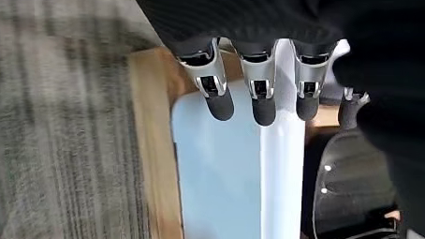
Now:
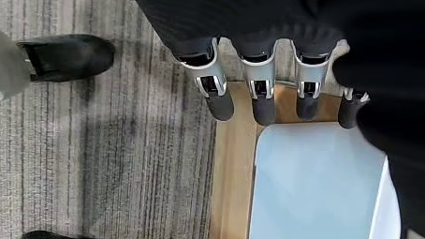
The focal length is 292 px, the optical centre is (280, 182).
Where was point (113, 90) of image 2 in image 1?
out of view
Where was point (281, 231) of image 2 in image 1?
[207, 206]
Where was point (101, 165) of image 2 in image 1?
[1, 164]
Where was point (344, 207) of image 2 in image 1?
[255, 172]
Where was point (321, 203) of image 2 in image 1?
[236, 172]
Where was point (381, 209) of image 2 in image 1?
[268, 168]
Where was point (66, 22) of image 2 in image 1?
out of view
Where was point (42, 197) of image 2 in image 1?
out of view
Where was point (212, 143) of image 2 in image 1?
[132, 124]
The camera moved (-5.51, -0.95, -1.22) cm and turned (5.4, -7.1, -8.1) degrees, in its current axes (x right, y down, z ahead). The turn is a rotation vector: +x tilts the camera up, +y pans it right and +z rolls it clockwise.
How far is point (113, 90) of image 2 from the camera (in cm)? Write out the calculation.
In image 1: out of view, so can't triangulate
Depth ≈ 52.5 cm
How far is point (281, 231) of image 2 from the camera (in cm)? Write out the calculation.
In image 1: (207, 206)
Lens distortion: small
Corrected for the turn = (207, 206) rotated by (-5.4, 7.1, 8.1) degrees = (239, 225)
Disparity in x = 239 − 281 = -42 px
Pixels from centre = 239 − 280 = -41 px
Depth = (focal length × move right − pixels from centre × move ahead) ÷ disparity = (292 × (-5.51) − (-41) × (-1.22)) ÷ (-42) = (-1608.92 − 50.02) ÷ (-42) = -1658.94 ÷ (-42) = 39.5 cm
